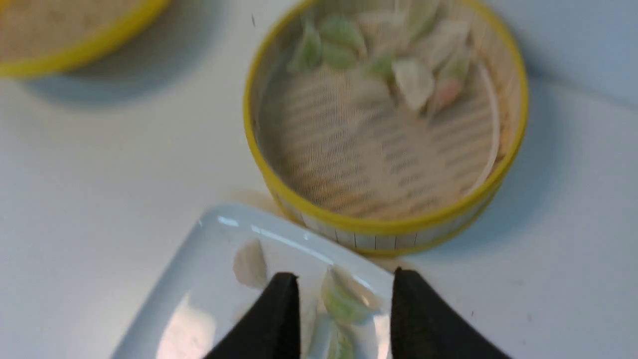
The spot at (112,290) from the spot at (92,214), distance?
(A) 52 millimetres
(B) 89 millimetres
(B) 89 millimetres
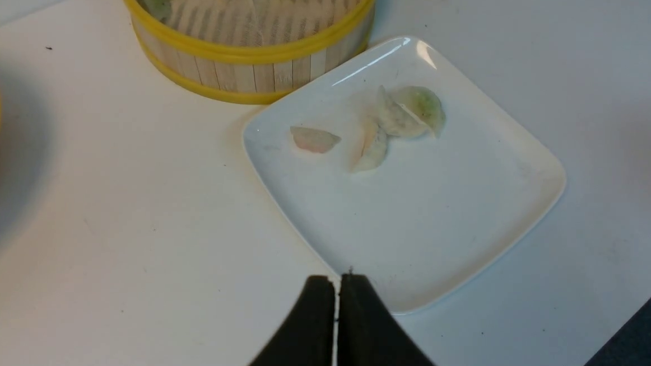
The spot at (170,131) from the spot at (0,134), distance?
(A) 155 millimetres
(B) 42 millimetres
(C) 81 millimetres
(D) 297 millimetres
(A) 155 millimetres
